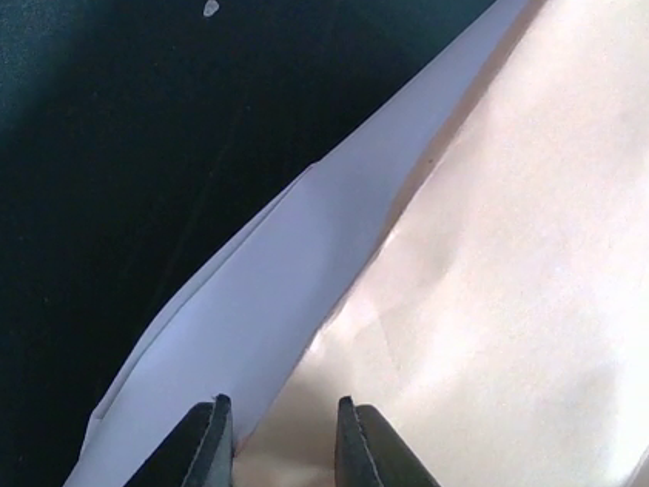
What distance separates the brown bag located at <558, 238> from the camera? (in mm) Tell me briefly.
The brown bag located at <558, 238> is at a depth of 102 mm.

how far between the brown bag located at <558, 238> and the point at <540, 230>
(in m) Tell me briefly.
The distance from the brown bag located at <558, 238> to the point at <540, 230> is 0.004 m.

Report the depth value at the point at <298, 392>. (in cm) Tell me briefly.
From where the picture was taken, the point at <298, 392> is about 9.0 cm away.

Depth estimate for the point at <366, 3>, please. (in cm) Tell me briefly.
Along the camera's viewing axis, the point at <366, 3> is 16.7 cm out.

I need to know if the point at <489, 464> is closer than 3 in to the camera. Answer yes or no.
No.

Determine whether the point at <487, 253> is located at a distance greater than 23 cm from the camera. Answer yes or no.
No.

